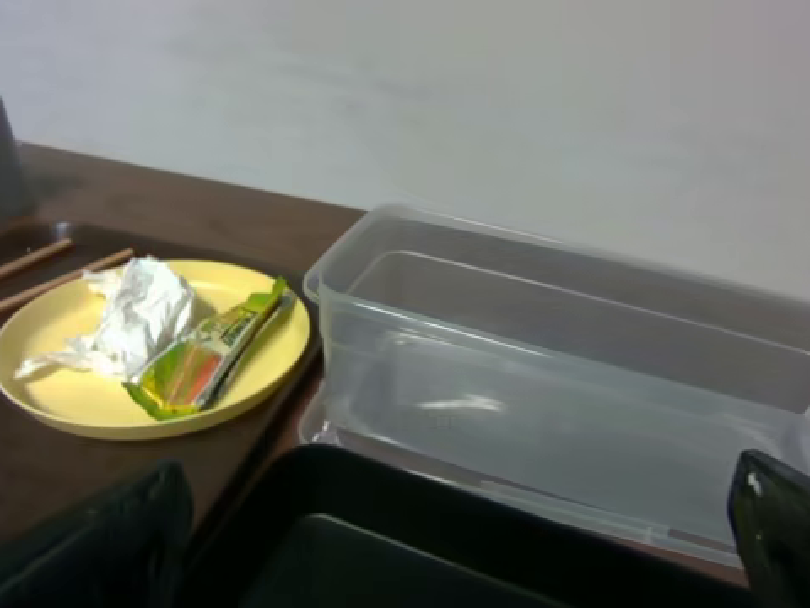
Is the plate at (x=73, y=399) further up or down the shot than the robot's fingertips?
up
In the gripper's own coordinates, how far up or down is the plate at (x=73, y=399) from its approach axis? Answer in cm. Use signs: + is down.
11.2
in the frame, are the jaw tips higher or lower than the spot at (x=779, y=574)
higher
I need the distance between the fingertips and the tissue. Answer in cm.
32.1
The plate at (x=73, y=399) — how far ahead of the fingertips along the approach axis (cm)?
19.0
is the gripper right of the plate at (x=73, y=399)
yes
